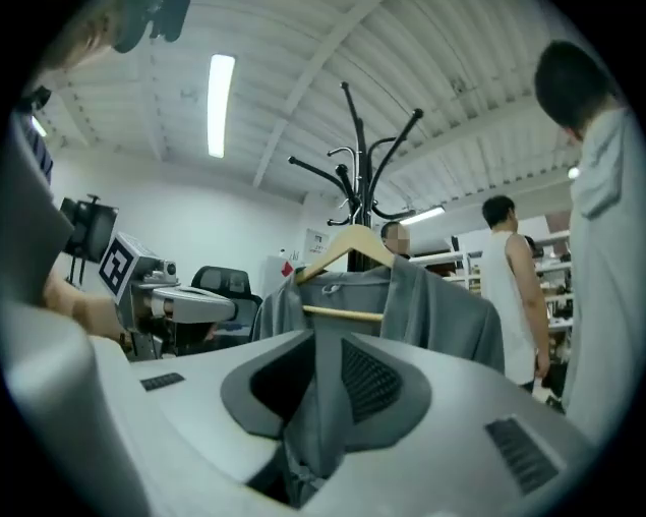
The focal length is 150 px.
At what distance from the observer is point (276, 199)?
8.214ft

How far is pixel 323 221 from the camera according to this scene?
2.737m

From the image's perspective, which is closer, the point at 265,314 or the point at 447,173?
the point at 265,314

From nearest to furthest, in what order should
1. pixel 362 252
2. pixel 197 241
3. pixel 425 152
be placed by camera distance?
pixel 362 252 → pixel 425 152 → pixel 197 241

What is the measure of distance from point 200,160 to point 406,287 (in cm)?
305.1

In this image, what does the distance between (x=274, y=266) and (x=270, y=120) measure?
67.77 inches

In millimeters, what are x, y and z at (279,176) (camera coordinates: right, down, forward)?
(-721, -1351, 2298)

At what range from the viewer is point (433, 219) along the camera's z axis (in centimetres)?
276.6

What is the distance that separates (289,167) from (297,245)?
1.254 metres

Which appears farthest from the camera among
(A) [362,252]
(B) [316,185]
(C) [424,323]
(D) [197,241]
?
(B) [316,185]

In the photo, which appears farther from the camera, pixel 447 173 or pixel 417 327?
pixel 447 173

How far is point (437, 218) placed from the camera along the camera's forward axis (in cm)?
269.1

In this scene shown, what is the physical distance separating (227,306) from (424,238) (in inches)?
150.51

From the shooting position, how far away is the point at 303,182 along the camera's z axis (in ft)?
7.991

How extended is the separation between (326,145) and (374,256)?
1.996 metres

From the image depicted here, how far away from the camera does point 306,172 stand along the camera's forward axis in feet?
7.165

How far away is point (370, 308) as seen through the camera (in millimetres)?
234

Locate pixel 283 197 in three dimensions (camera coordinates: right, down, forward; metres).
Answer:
(-0.708, -1.081, 2.581)

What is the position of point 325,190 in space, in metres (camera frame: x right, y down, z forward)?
(0.036, -1.215, 2.612)

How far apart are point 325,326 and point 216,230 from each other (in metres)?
2.339

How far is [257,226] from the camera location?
89.58 inches

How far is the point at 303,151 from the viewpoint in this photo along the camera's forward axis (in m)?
1.775

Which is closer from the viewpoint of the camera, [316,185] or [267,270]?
[267,270]
